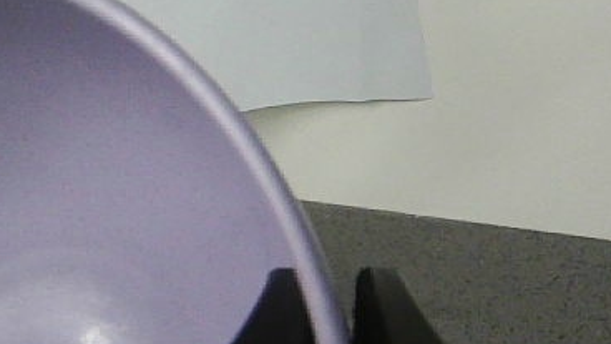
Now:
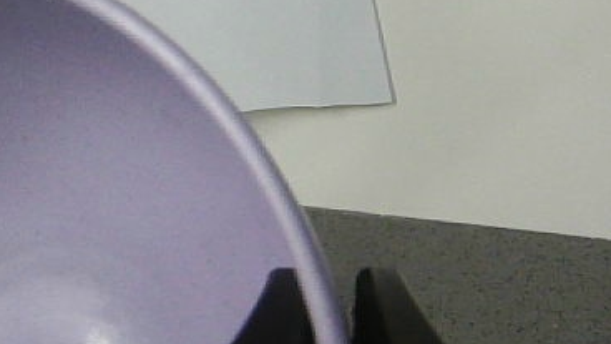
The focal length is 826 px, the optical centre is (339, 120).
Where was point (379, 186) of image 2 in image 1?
[415, 186]
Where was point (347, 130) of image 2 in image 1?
[385, 128]
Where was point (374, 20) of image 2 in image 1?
[417, 17]
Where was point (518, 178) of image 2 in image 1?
[561, 181]
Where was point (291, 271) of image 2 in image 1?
on the gripper
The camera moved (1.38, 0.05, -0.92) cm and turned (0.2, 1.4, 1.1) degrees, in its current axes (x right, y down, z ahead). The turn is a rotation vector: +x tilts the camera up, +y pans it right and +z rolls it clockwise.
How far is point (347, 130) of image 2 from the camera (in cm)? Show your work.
In image 1: (385, 128)
Lens distortion: small
With the camera's turn undone = (385, 128) rotated by (-0.2, -1.4, -1.1) degrees = (365, 130)
Shift in x = 365 - 347 = 18 px
Pixels from centre = 365 - 339 = 26 px
Depth = (focal length * move right - pixels from centre * move ahead) / shift = (826 * 1.38 - 26 * (-0.92)) / 18 = (1139.88 - (-23.92)) / 18 = 1163.8 / 18 = 64.7 cm
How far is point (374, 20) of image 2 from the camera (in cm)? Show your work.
In image 1: (417, 17)
Lens distortion: small
With the camera's turn undone = (417, 17) rotated by (-0.2, -1.4, -1.1) degrees = (395, 19)
Shift in x = 395 - 374 = 21 px
Pixels from centre = 395 - 339 = 56 px
Depth = (focal length * move right - pixels from centre * move ahead) / shift = (826 * 1.38 - 56 * (-0.92)) / 21 = (1139.88 - (-51.52)) / 21 = 1191.4 / 21 = 56.7 cm
